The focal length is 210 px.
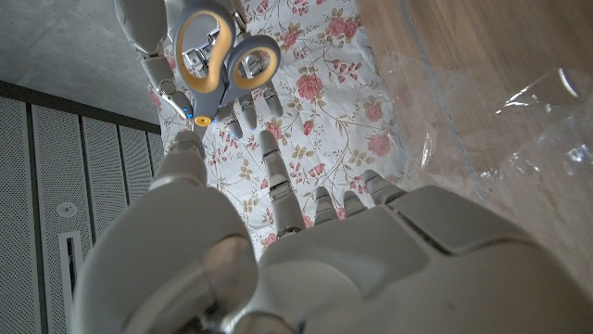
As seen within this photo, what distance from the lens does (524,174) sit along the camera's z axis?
0.18 m

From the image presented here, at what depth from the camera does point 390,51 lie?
431 millimetres

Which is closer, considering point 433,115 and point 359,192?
point 433,115

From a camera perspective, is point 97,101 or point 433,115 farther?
point 97,101

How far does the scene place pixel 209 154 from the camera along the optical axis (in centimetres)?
78.2

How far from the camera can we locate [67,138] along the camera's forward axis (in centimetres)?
116.4

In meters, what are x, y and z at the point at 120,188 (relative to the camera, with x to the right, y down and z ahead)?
(-1.093, 0.097, 1.318)

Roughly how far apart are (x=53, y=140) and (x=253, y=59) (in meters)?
1.51

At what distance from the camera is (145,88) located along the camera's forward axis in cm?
132.1

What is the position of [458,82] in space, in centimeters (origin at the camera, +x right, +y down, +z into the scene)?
(19.0, -9.5, 23.6)

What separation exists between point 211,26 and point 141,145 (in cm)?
167.1

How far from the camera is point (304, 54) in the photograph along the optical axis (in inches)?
26.98

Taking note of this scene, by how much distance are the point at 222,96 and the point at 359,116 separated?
48.8cm

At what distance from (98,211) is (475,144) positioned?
5.370 feet

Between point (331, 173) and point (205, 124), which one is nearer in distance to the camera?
point (205, 124)

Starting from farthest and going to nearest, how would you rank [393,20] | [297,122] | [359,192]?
[297,122], [359,192], [393,20]

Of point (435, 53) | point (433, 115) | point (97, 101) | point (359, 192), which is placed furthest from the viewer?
point (97, 101)

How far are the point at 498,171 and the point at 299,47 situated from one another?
0.64m

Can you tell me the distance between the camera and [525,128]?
0.544 feet

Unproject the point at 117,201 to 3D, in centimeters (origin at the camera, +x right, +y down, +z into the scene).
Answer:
(-108.2, 16.8, 127.8)

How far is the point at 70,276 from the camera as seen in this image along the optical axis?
1.00 meters

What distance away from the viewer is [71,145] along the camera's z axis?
1.17m

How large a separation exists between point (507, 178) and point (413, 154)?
1.036 feet
